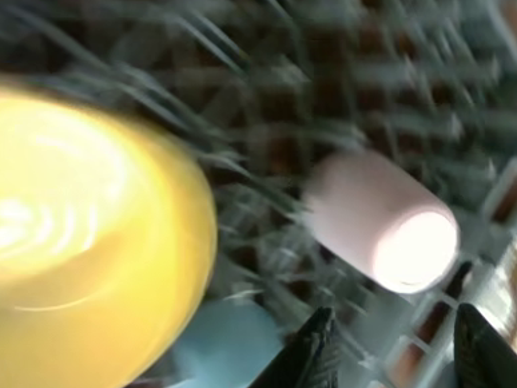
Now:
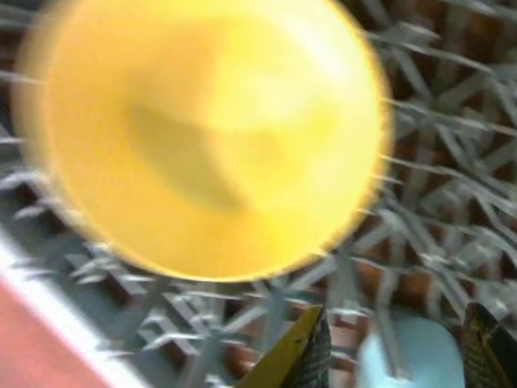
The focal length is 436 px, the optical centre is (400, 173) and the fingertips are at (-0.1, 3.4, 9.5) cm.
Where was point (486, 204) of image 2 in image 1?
[230, 160]
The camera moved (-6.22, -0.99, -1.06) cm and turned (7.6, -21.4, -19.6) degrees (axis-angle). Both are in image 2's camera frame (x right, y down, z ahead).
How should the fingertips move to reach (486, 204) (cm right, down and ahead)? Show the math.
Same point in image 1: (230, 160)
Lens distortion: small
Corrected for the turn = (230, 160) rotated by (-7.6, 21.4, 19.6) degrees = (402, 191)
Parallax in x = 402 - 486 = -84 px
Pixels from centre = 402 - 400 = 2 px
Depth = (focal length · move right - pixels from centre · move ahead) / parallax = (436 · (-6.22) - 2 · (-1.06)) / (-84) = (-2711.92 - (-2.12)) / (-84) = -2709.8 / (-84) = 32.3 cm
Right of the camera = (x - centre x) · depth / focal length = (486 - 400) · 32.3 / 436 = 6.4 cm
Down from the camera = (y - centre y) · depth / focal length = (204 - 173) · 32.3 / 436 = 2.3 cm
From the fingertips = (right, down, depth) - fingertips = (6.4, 2.3, 32.3) - (-0.1, 3.4, 9.5) = (6.5, -1.1, 22.8) cm
Between the fingers? no
